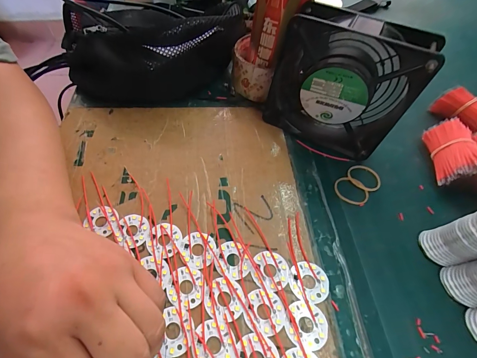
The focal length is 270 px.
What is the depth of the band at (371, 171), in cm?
27.6
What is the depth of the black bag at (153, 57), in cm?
33.8
